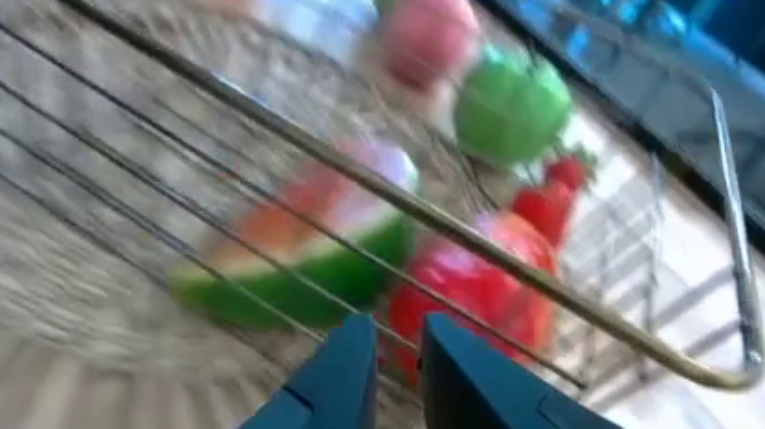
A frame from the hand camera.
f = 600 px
The green apple near (514,101) has a width of 73 millimeters.
When the green apple near (514,101) and the watermelon slice are compared by camera distance, the farther is the green apple.
